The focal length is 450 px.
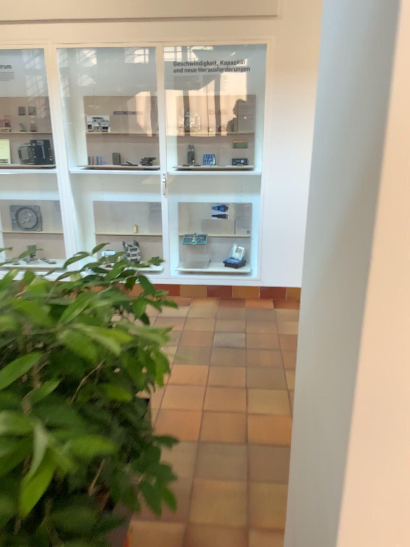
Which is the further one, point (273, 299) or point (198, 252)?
point (198, 252)

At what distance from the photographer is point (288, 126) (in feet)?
12.1

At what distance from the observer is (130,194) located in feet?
14.3

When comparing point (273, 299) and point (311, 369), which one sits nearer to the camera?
point (311, 369)

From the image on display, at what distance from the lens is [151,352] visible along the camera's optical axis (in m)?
1.14

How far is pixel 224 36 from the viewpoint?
11.5 ft

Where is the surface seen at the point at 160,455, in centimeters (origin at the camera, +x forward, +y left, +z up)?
(208, 20, -87)

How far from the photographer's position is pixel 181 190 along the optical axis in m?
4.29

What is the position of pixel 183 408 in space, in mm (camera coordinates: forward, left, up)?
(2568, 117, -801)

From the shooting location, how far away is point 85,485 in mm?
1047

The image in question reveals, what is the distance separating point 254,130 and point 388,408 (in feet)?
11.8

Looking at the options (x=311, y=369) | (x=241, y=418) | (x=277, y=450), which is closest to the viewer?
(x=311, y=369)

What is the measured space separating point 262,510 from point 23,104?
3.92 m

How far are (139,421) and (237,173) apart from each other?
303cm

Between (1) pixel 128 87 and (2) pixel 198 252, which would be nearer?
(1) pixel 128 87

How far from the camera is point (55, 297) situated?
3.90ft

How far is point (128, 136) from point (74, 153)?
0.54 meters

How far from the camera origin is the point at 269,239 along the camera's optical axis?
3.98 m

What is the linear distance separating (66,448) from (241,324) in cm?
294

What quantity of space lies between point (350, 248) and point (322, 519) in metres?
0.52

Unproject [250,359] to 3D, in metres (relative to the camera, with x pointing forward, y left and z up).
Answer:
(3.09, -0.31, -0.63)

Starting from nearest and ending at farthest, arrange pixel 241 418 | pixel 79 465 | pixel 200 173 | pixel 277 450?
1. pixel 79 465
2. pixel 277 450
3. pixel 241 418
4. pixel 200 173

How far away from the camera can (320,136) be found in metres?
0.95
